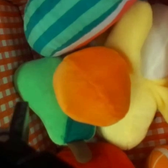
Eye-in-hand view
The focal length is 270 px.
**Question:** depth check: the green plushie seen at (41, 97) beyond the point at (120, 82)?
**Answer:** yep

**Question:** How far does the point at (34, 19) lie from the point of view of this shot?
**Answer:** 0.176 m

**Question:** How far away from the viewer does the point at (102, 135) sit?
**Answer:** 0.235 m

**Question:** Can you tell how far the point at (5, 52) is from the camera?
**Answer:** 0.231 m

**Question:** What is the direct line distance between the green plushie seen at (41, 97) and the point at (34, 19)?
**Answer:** 0.066 m

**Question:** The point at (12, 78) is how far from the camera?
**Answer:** 0.235 m

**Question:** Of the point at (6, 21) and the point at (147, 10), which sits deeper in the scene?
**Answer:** the point at (6, 21)

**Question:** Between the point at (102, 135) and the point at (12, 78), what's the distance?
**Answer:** 0.092 m

